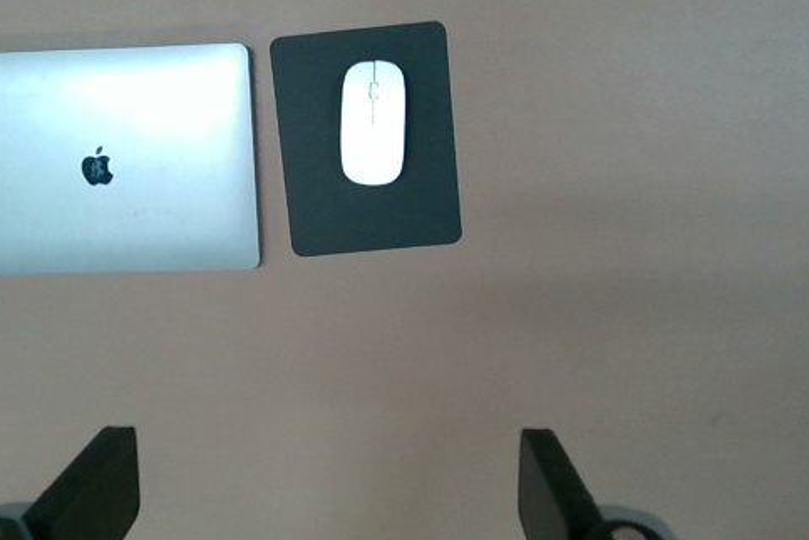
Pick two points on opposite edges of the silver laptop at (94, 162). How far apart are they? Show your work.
Physical size ~ 20.8 cm
Opposite edges: (90, 51), (98, 270)
Size in pixels = sqrt((98 - 90)**2 + (270 - 51)**2) = 219 px
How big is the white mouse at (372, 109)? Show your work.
Physical size ~ 11.3 cm
Opposite edges: (372, 61), (372, 185)
Size in pixels = 185 - 61 = 124 px
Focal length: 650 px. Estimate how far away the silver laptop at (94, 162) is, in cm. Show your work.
Distance from the camera = focal length * physical size / size in pixels = 650 * 20.8 / 219 = 61.7 cm
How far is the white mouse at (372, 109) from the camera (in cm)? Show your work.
Distance from the camera = focal length * physical size / size in pixels = 650 * 11.3 / 124 = 59.2 cm
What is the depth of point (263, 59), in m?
0.605
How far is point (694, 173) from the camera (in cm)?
61.4
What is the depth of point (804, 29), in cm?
59.4
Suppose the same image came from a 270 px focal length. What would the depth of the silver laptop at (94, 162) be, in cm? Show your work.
Distance from the camera = focal length * physical size / size in pixels = 270 * 20.8 / 219 = 25.6 cm
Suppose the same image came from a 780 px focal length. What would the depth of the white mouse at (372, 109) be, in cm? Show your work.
Distance from the camera = focal length * physical size / size in pixels = 780 * 11.3 / 124 = 71.1 cm
